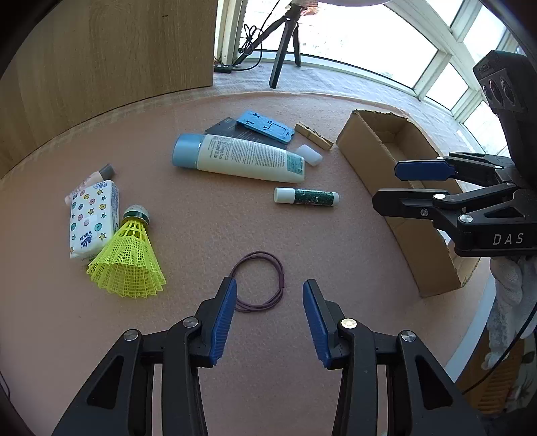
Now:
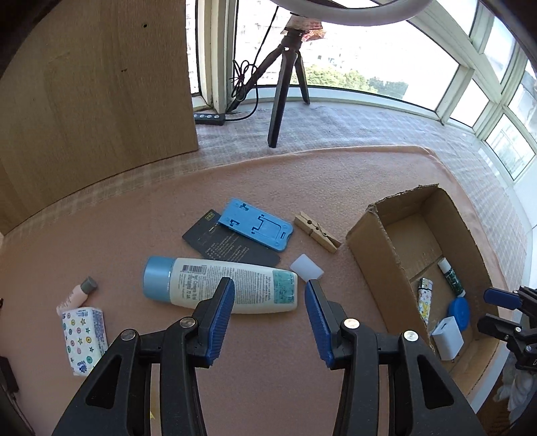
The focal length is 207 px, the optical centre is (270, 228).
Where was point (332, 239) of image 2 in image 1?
[326, 139]
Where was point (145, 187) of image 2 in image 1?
[167, 106]
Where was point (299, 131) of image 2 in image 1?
[293, 82]
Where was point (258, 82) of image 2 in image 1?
[262, 45]
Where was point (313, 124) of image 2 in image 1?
[304, 79]
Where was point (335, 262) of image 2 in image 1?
[330, 157]
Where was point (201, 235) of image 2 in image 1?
[221, 130]
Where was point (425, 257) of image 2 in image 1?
hidden
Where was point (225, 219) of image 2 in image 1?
[242, 120]
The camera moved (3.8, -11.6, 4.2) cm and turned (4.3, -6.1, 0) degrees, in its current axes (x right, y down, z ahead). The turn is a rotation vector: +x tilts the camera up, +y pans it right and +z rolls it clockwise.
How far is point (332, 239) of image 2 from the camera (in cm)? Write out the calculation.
In image 1: (326, 139)
Lens distortion: too large to triangulate
Depth by eye ≈ 21.9 cm
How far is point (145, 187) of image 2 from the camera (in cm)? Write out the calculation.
In image 1: (167, 106)
Lens distortion: too large to triangulate
Depth by eye ≈ 24.1 cm
